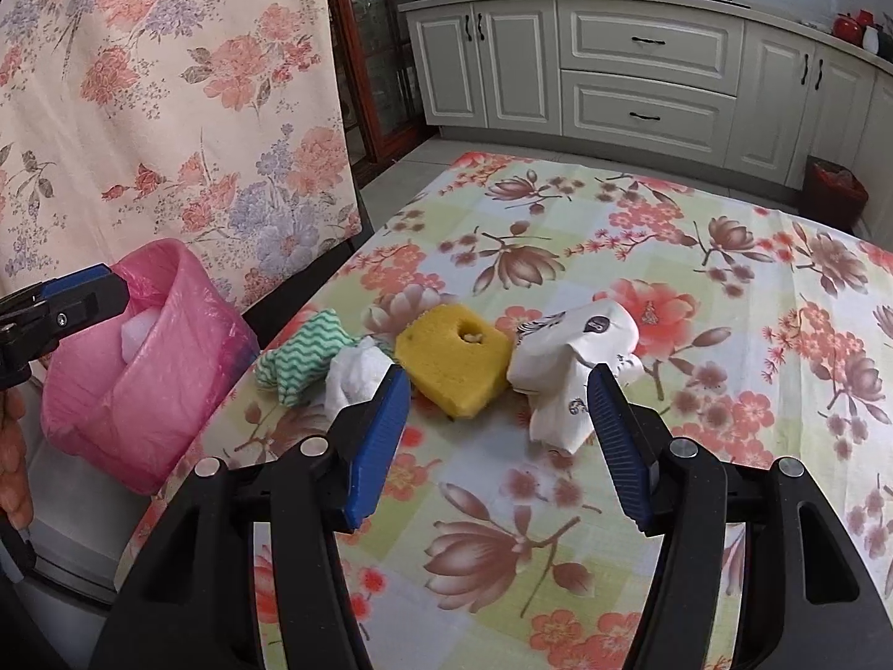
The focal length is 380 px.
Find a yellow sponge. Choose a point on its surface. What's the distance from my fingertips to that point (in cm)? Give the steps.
Where the fingertips would meet: pixel (500, 385), depth ≈ 12.9 cm
Yellow sponge: pixel (451, 356), depth ≈ 20.8 cm
Ahead = object depth - fingertip depth = 20.8 - 12.9 = 7.9 cm
Right of the fingertips ≈ -2.6 cm
Down from the fingertips ≈ 0.5 cm
Distance = sqrt(ahead^2 + right^2 + down^2) = sqrt(7.9^2 + (-2.6)^2 + 0.5^2) = 8.3 cm
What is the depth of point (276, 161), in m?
0.506
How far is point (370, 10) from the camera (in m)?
1.550
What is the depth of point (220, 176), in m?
0.421
